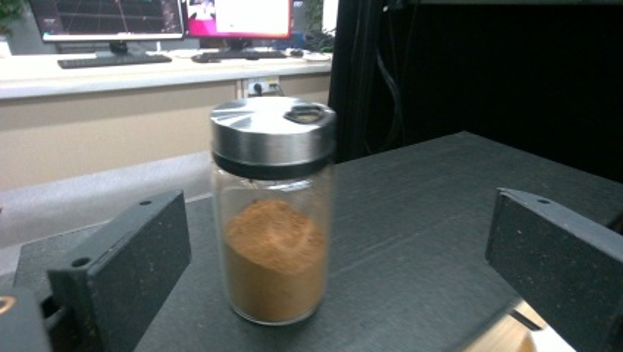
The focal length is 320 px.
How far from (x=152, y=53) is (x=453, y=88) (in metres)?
1.386

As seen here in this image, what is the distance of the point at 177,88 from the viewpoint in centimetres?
138.5

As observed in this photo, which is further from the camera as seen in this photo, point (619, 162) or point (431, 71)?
point (431, 71)

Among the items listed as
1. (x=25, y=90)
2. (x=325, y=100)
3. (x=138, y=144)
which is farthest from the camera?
(x=325, y=100)

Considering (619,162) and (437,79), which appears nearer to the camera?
(619,162)

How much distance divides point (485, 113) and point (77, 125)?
4.888ft

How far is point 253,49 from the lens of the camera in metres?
1.684

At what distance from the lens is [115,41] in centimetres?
150.5

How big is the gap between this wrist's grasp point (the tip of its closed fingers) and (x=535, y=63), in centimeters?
100.5

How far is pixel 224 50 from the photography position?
65.02 inches

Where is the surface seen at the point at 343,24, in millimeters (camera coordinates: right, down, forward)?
(130, -589, 1233)

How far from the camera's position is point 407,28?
3.982ft

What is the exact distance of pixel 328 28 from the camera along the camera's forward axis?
1844mm

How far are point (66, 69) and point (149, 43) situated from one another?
0.531 meters

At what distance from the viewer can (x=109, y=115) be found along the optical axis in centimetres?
128.1

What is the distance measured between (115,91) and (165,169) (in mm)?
505

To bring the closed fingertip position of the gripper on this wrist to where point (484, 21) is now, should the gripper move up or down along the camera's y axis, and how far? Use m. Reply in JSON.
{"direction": "up", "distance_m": 0.471}

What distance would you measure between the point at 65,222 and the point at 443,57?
5.977ft

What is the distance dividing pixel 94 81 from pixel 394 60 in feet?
3.818

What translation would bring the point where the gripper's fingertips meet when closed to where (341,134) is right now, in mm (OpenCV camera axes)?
(138, -199, 1378)

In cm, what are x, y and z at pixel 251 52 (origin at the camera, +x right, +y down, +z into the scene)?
(-30.4, -65.1, 167.4)

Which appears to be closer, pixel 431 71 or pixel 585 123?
pixel 585 123

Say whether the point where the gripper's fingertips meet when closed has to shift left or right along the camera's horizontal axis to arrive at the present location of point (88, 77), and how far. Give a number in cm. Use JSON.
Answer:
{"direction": "left", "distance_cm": 84.9}

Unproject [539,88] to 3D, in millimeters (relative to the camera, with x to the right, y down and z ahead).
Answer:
(627, -236, 858)

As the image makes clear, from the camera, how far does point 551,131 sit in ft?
2.798

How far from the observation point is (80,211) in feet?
5.215

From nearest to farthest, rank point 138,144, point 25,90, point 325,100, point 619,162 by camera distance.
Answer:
point 619,162, point 25,90, point 138,144, point 325,100
